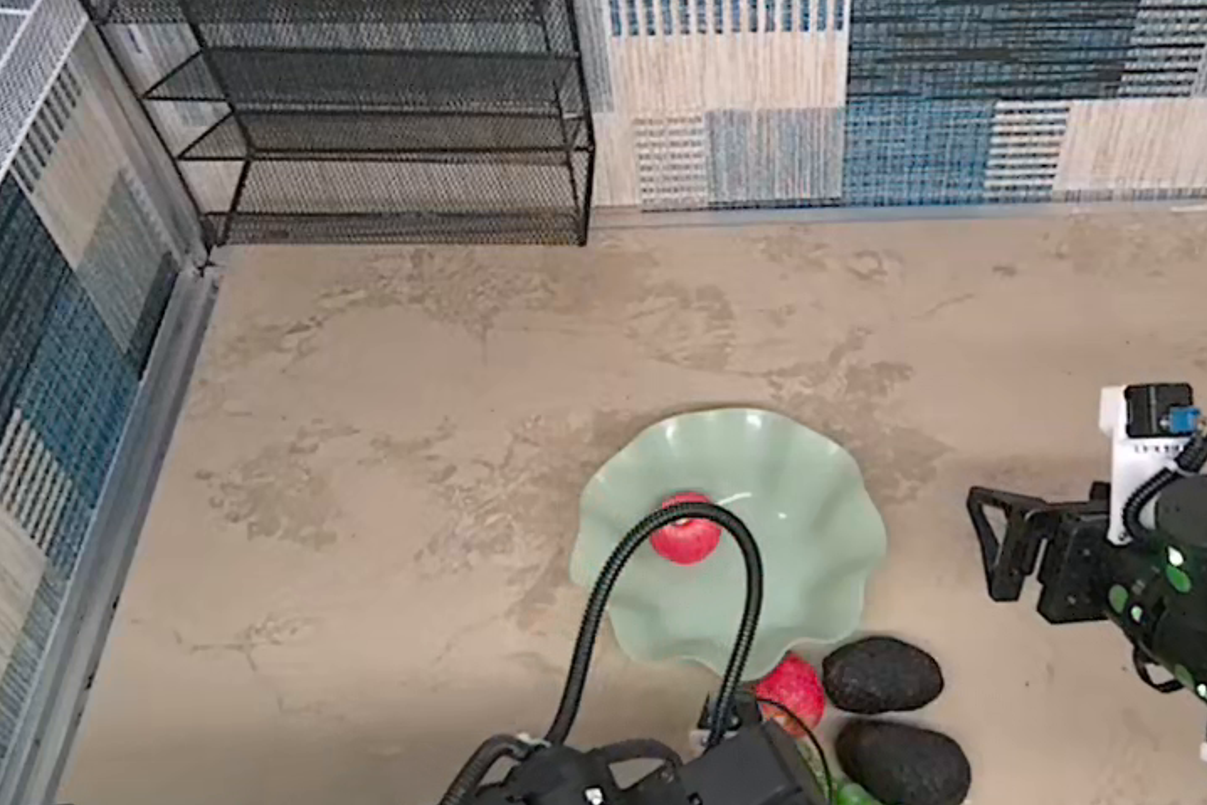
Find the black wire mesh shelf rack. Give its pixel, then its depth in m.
(348, 52), 1.127 m
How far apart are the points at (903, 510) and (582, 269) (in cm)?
38.2
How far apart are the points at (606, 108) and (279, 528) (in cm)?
46.4
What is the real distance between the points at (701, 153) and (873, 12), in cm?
22.1
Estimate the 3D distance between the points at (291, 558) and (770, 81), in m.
0.58
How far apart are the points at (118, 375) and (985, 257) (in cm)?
79.8
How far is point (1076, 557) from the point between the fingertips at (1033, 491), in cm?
10.7
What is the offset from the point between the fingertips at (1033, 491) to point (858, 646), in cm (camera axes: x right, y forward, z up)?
-10.8, 7.6, -11.9
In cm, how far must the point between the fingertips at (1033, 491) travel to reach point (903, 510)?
22.0
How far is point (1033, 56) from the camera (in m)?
1.15
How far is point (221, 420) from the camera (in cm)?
109.9
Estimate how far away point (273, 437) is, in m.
1.09
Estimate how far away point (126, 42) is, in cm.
109.9
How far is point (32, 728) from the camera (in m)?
0.98
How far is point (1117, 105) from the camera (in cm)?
119.8
